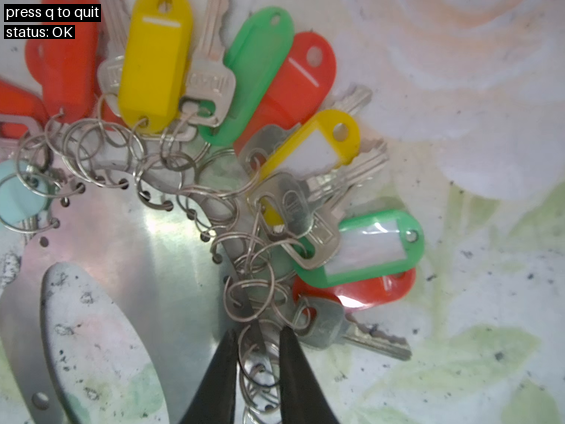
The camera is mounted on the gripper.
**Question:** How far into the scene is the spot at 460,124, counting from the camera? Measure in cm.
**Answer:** around 9.8 centimeters

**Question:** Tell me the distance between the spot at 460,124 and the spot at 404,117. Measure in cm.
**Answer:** around 2.0 centimeters

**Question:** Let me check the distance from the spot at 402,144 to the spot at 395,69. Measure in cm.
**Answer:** around 2.5 centimeters

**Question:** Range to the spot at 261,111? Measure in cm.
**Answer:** around 8.9 centimeters

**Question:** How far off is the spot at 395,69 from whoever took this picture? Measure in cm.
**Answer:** around 9.3 centimeters

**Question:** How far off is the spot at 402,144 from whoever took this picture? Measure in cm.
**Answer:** around 9.8 centimeters

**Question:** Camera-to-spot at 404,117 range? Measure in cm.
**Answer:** around 9.6 centimeters

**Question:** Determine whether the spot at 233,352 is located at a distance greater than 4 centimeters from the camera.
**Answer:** yes

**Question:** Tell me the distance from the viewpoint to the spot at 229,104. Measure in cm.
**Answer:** around 8.6 centimeters

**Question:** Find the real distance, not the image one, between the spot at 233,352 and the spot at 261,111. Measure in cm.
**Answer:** around 7.7 centimeters

